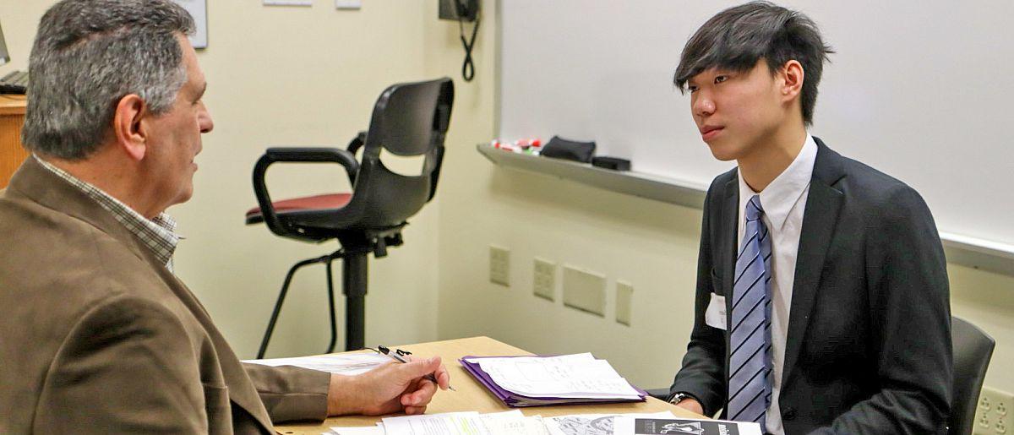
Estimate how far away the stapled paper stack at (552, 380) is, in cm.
164.7
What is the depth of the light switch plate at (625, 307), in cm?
324.8
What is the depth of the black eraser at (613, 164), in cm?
312.3
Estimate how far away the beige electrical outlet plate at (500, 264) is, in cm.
378.9
